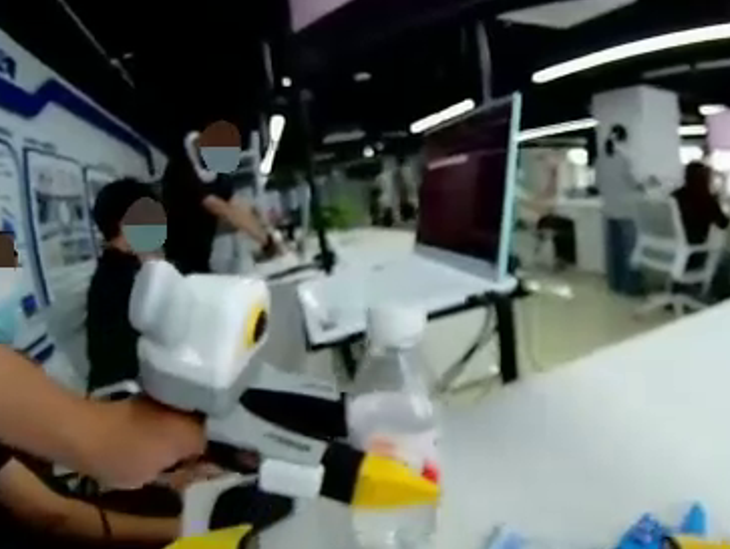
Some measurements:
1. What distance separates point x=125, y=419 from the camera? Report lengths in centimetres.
20.6 cm
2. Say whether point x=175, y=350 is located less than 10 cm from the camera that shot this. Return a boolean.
false
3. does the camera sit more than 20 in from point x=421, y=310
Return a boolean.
false
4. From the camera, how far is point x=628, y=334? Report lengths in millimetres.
2448 mm
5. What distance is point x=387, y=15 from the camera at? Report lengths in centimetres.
57.8 cm
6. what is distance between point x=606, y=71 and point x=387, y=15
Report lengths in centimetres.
556.5 cm
